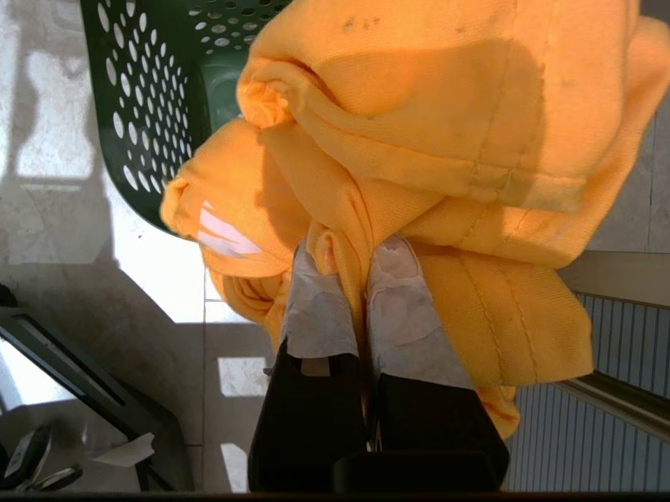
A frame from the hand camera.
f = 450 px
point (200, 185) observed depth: 145 mm
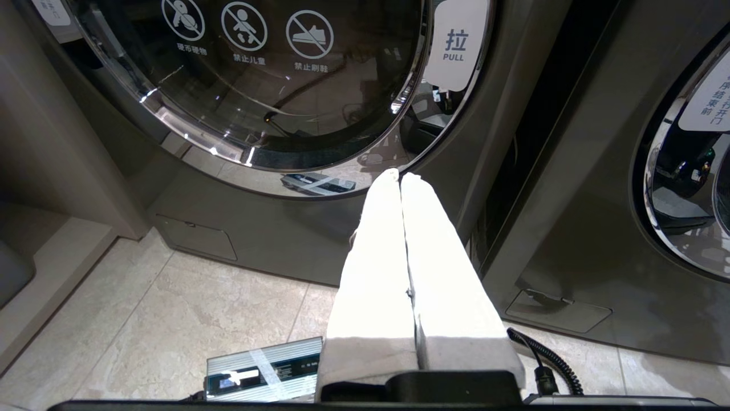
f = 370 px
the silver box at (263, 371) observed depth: 656 mm
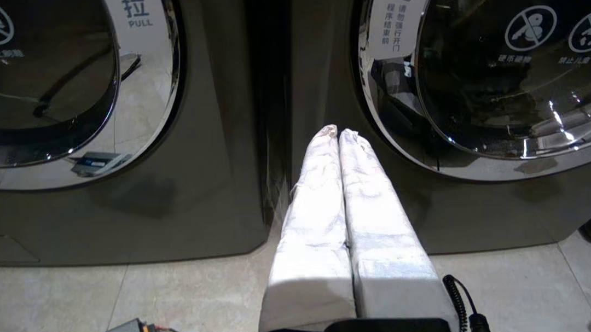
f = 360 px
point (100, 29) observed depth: 375 mm
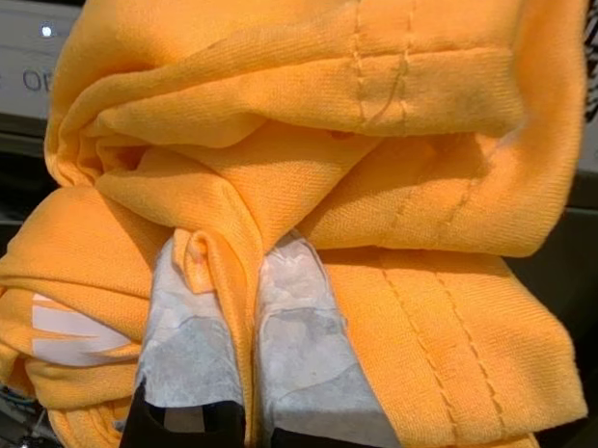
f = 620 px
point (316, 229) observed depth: 150 mm
